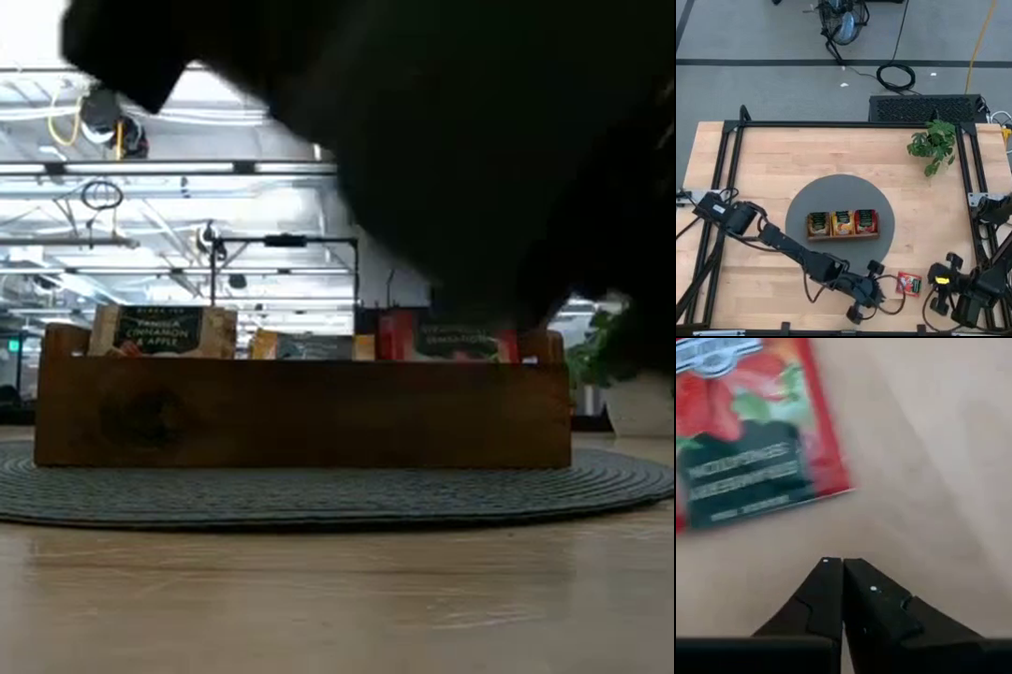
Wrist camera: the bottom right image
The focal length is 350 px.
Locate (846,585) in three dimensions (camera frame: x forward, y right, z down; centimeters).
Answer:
(9.0, 0.0, 2.0)

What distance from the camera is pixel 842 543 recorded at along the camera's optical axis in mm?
111

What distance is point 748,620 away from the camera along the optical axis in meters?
0.106

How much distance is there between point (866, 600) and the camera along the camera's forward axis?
7.8cm

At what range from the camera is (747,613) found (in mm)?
107

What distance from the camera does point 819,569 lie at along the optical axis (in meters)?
0.094

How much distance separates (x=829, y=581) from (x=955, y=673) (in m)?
0.044

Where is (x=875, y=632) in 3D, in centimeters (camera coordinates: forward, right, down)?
(7.3, 0.6, 2.6)

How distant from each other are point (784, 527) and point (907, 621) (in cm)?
5.6

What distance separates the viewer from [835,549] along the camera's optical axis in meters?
0.111

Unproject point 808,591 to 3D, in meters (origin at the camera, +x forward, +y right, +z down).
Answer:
(0.078, -0.008, 0.019)

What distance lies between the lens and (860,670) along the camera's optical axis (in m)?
0.085

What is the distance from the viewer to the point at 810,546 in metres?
0.111

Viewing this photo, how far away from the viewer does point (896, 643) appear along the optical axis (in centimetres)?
6.2

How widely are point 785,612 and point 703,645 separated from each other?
0.113ft
